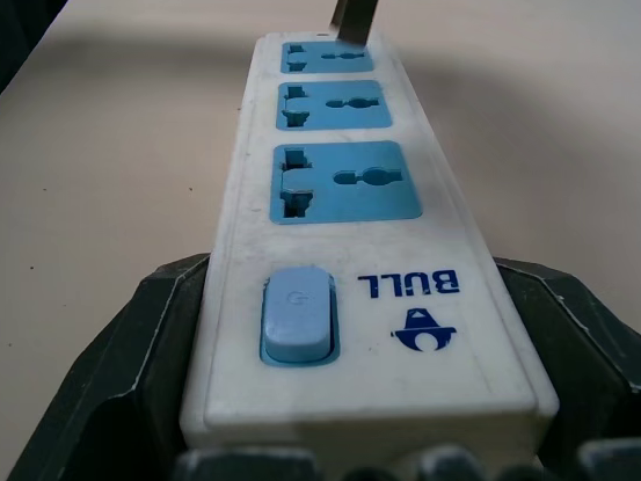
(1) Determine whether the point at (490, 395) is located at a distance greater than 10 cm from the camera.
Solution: no
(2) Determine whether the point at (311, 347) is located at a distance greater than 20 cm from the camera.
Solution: no
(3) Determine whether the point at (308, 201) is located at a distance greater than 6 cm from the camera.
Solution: yes
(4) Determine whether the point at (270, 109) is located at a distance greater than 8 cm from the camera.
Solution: yes
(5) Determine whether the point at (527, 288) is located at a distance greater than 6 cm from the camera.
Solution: yes
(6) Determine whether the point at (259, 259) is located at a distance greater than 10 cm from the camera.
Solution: no
